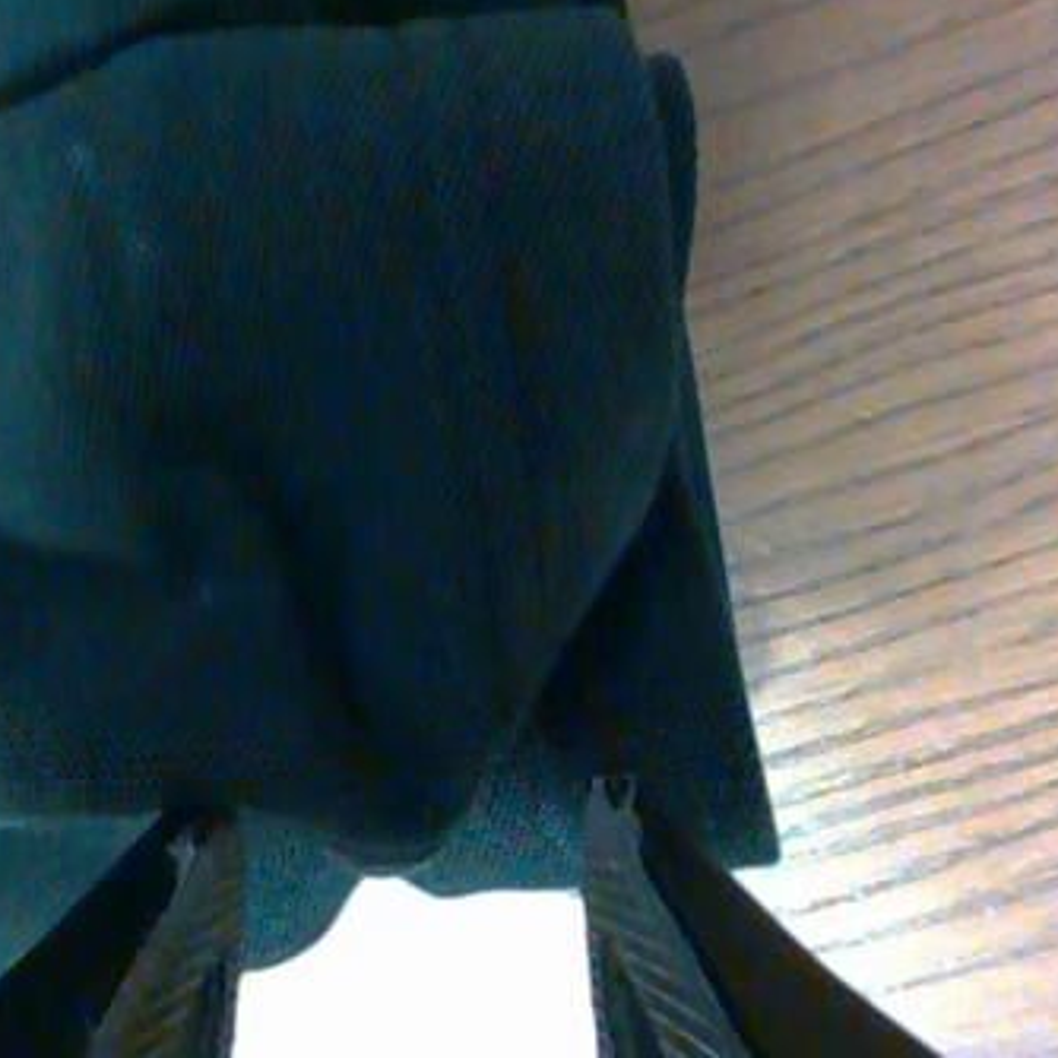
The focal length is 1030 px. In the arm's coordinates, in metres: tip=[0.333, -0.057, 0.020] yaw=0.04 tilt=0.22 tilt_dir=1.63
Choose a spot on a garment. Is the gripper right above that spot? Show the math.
Garment: at (350, 552)
Where the gripper would land: (404, 817)
Offset right in the picture ≈ -0.005 m
Offset up in the picture ≈ 0.027 m
Picture right, in the arm's axes = (cos(yaw), sin(yaw)) = (cos(0.04), sin(0.04)) = (0.999, 0.040)
Picture up, in the arm's axes = (-sin(yaw), cos(yaw)) = (-0.040, 0.999)
Move = offset right × picture right + offset up × picture up = -0.005 × (0.999, 0.040) + 0.027 × (-0.040, 0.999) = (-0.006, 0.027) m
Target = tip + move = (0.333, -0.057) + (-0.006, 0.027) = (0.327, -0.030) m
Length of the move = √((-0.006)² + 0.027²) = 0.028 m
Lined up (within 0.02 m)? 0.028 ≥ 0.02, so no
